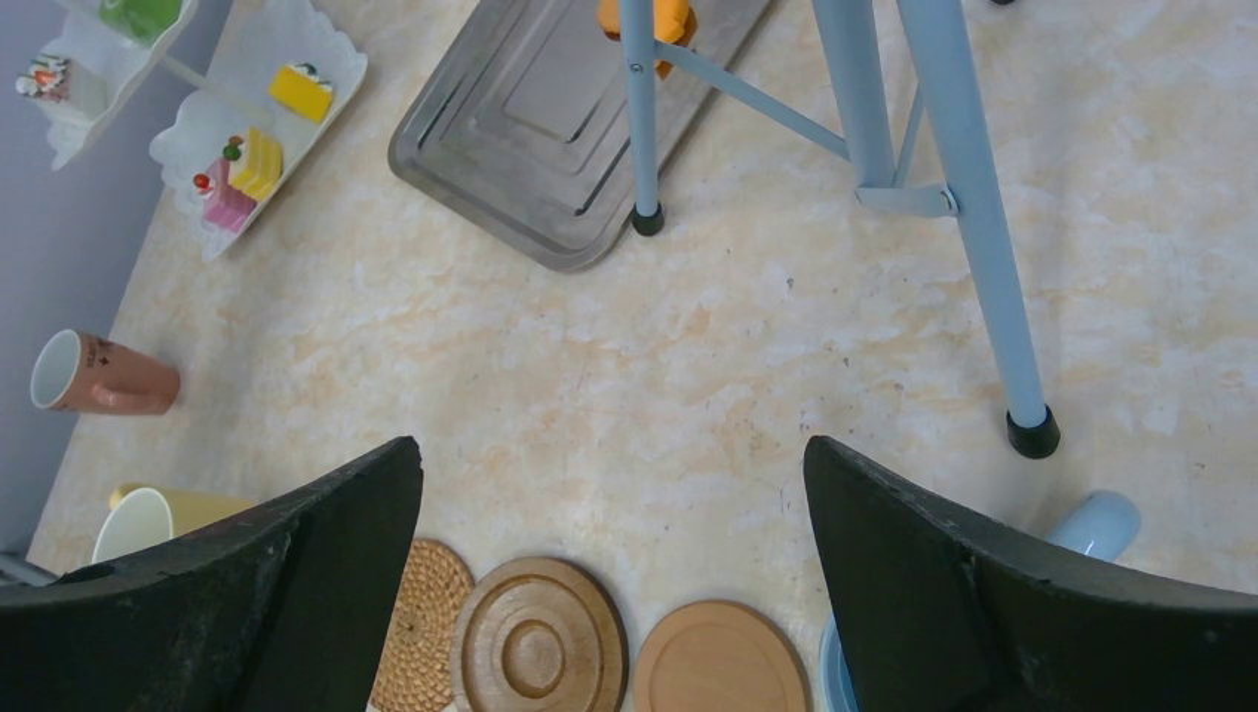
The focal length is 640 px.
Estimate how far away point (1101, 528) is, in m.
0.255
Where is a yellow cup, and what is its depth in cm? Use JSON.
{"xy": [159, 512], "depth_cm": 40.2}
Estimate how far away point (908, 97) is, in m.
0.365
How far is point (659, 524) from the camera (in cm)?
35.9
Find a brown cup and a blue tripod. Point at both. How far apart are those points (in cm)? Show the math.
Brown cup: at (94, 377), depth ~ 53.0 cm
Blue tripod: at (963, 199), depth ~ 19.1 cm
Difference across the image ~ 55.2 cm
Depth difference = 53.0 - 19.1 = 33.9 cm
Total distance = sqrt(difference across the image**2 + depth difference**2) = sqrt(55.2**2 + 33.9**2) = 64.8 cm
